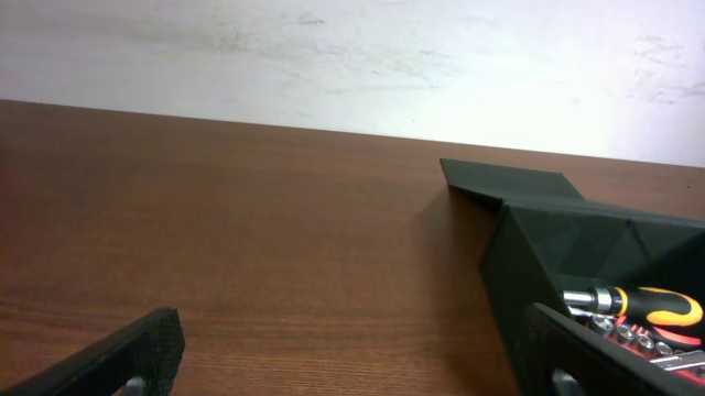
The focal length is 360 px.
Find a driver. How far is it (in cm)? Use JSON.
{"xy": [650, 303], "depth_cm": 29.7}
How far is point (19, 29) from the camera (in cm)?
51.3
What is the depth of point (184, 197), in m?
0.41
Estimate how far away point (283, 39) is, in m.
0.53
